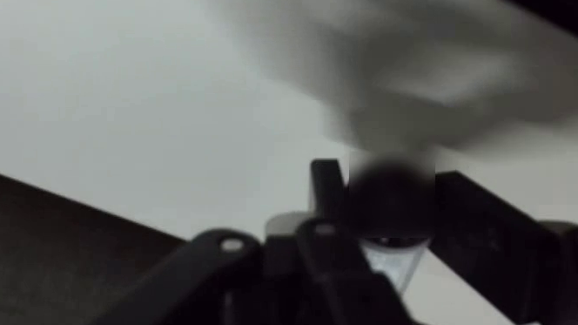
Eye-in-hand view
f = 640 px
Could you check which is nearer to the camera, point (295,154) or point (177,35)?
[A] point (177,35)
[B] point (295,154)
=> A
Please determine whether point (42,125) is closer to the camera than point (398,267).
[A] No
[B] Yes
=> A
Point (513,76) — depth?
[A] 245 mm
[B] 166 mm
=> B
camera to point (184,64) distance pls
[A] 102 mm
[B] 304 mm
[C] 176 mm
[D] 524 mm
=> C
If I drew a straight line from point (295,154) to point (184,64), how long would it be?
[A] 23 mm
[B] 47 mm
=> B
How far does the camera sit from point (356,200)?
[A] 237 mm
[B] 161 mm
=> B
